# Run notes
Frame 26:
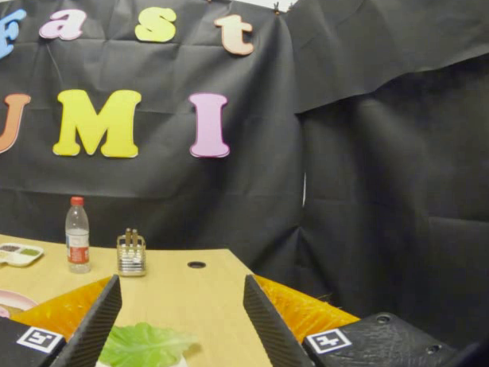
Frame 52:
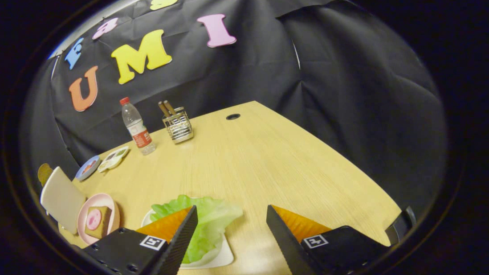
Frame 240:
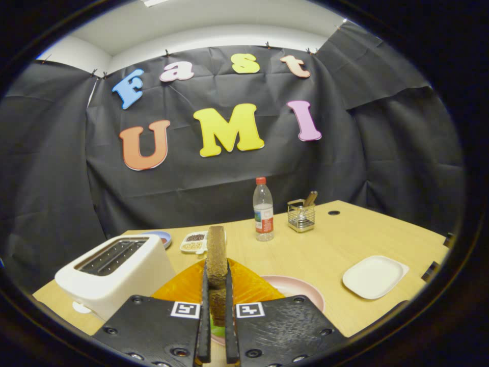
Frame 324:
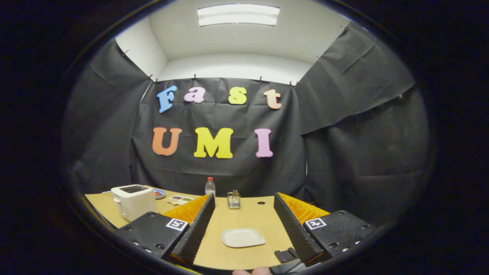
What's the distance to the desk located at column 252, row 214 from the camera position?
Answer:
0.555 m
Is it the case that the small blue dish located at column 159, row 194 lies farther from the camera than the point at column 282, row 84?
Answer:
No
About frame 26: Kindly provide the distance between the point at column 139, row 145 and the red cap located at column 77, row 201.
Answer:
0.462 m
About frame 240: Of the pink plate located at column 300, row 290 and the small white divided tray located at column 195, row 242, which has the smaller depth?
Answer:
The pink plate
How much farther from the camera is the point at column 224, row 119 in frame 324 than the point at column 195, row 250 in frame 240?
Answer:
0.706 m
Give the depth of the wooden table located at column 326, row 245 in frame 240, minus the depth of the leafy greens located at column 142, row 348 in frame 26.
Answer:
0.125 m
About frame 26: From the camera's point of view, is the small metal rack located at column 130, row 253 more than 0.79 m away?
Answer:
No
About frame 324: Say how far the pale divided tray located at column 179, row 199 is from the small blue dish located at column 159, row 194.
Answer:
0.186 m
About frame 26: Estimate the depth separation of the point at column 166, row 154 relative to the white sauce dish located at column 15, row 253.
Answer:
0.498 m
